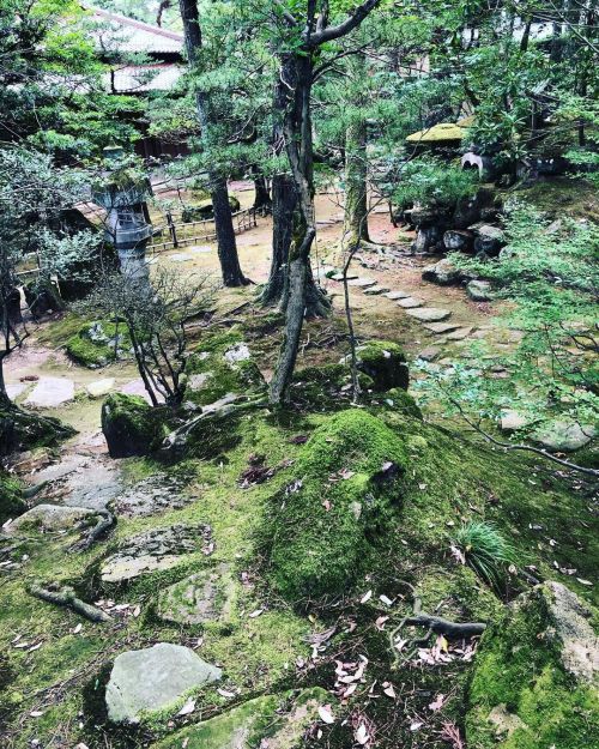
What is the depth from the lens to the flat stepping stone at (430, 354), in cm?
953.1
